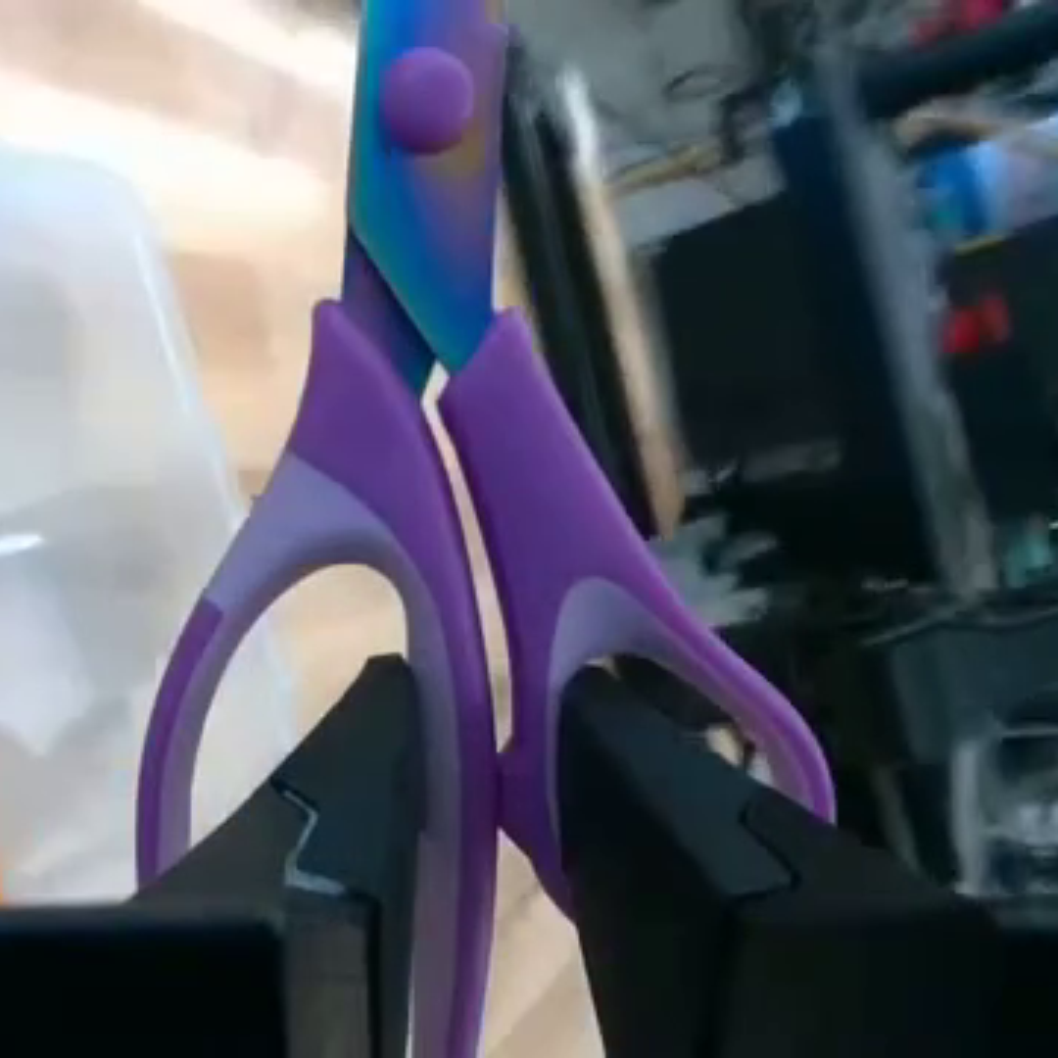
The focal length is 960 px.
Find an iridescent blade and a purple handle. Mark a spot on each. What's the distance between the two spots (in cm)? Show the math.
Iridescent blade: pixel (421, 195), depth ~ 9.6 cm
Purple handle: pixel (589, 601), depth ~ 9.9 cm
Offset in the image plane ~ 4.5 cm
Depth offset = 9.9 - 9.6 = 0.3 cm
Distance = sqrt(offset in the image plane**2 + depth offset**2) = sqrt(4.5**2 + 0.3**2) = 4.5 cm
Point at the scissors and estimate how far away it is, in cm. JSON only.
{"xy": [354, 504], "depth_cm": 10.1}
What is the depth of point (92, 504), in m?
0.256
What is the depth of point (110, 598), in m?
0.254
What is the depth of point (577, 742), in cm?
9.3
